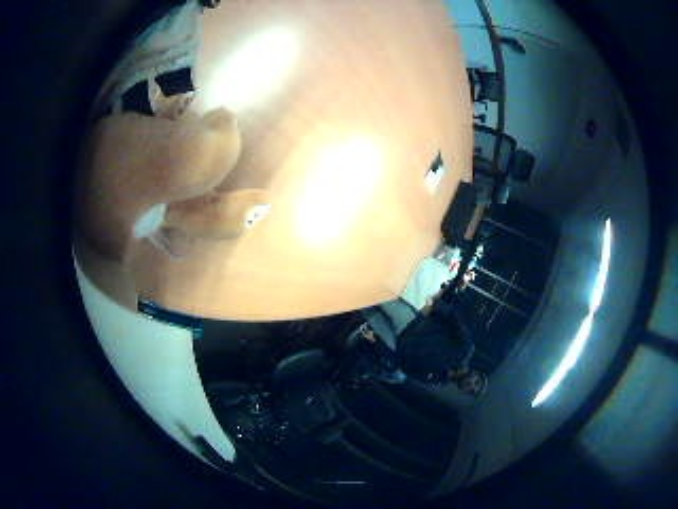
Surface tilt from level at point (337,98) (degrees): 0 deg
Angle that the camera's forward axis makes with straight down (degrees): 52 deg
